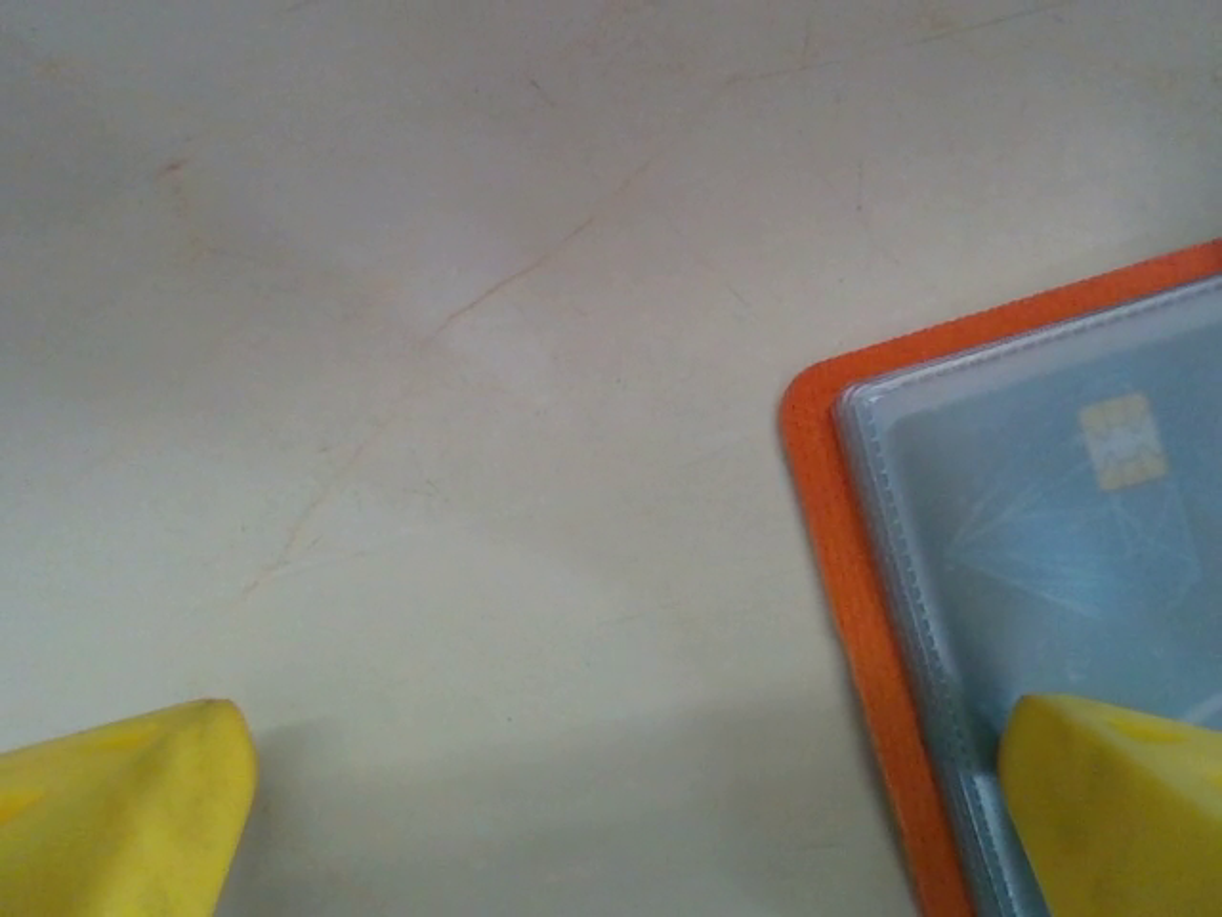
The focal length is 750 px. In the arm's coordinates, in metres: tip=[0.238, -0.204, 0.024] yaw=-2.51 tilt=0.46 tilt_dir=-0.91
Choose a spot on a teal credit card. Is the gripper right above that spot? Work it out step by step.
Teal credit card: pixel (1037, 472)
Going straight down, the gripper lands at: (625, 710)
Offset right in the picture ≈ 0.054 m
Offset up in the picture ≈ 0.033 m
Picture right, in the arm's axes = (cos(yaw), sin(yaw)) = (cos(-2.51), sin(-2.51)) = (-0.807, -0.590)
Picture up, in the arm's axes = (-sin(yaw), cos(yaw)) = (0.590, -0.807)
Move = offset right · picture right + offset up · picture up = 0.054 · (-0.807, -0.590) + 0.033 · (0.590, -0.807) = (-0.024, -0.058) m
Target = tip + move = (0.238, -0.204) + (-0.024, -0.058) = (0.214, -0.262) m
Length of the move = √((-0.024)² + (-0.058)²) = 0.063 m
Lined up (within 0.02 m)? 0.063 ≥ 0.02, so no
